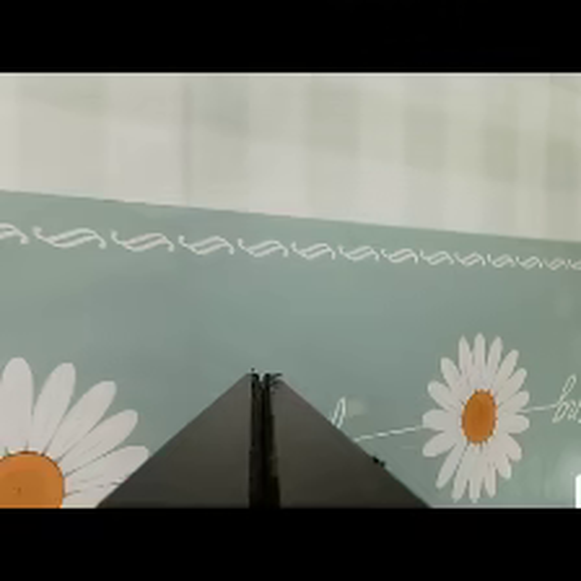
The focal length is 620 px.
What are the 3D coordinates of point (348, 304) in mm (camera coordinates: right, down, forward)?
(47, 2, 374)

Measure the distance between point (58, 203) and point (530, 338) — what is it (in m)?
0.363

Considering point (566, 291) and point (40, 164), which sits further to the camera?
point (566, 291)

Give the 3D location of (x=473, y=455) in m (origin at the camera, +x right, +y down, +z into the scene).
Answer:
(0.144, 0.110, 0.443)

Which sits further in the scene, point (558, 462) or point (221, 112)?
point (558, 462)

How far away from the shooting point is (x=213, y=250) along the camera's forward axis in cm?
32.2

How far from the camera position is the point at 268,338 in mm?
342

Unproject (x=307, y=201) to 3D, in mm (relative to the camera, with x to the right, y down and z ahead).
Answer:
(21, -57, 356)

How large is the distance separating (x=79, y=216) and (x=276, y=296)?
0.115 meters

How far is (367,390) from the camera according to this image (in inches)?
15.11

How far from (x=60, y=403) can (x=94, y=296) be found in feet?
0.164

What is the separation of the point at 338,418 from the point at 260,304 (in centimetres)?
8.9

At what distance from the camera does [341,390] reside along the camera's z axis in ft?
1.220

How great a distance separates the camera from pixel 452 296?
42.7 cm

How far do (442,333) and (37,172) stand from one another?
276 millimetres

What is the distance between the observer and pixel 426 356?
414 millimetres

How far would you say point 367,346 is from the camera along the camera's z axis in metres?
0.383

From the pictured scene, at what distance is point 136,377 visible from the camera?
299mm

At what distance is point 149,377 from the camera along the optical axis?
0.303 m

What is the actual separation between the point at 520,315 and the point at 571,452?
0.449 feet
